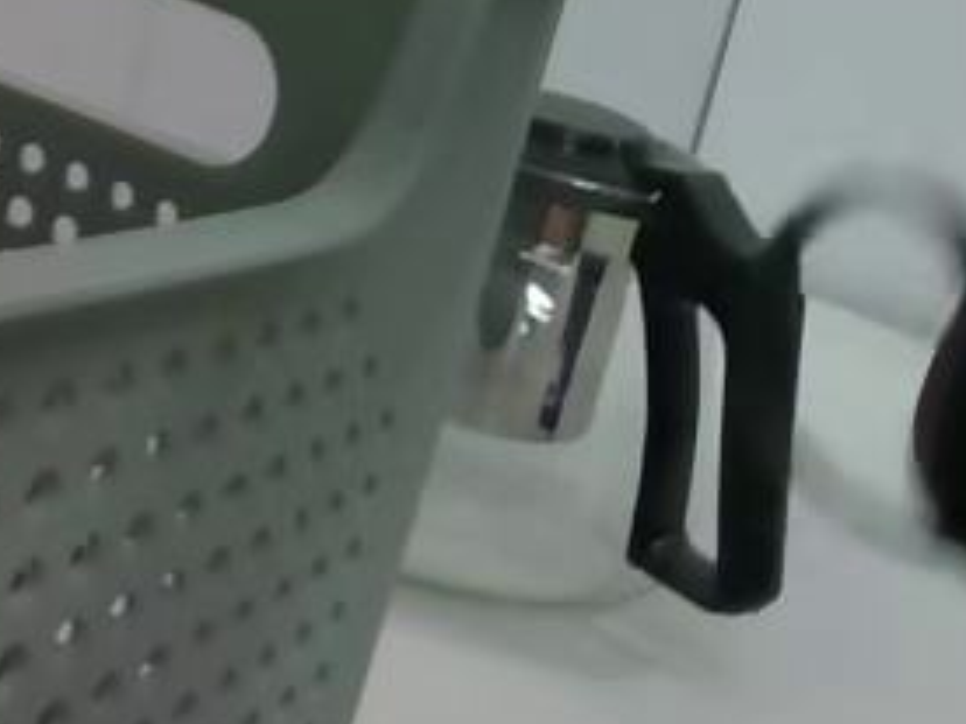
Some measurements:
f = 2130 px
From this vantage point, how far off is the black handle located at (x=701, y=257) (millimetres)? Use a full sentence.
The black handle located at (x=701, y=257) is at a depth of 507 mm.
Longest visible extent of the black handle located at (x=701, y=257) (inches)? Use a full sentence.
Taking its longest dimension, the black handle located at (x=701, y=257) measures about 4.2 in.
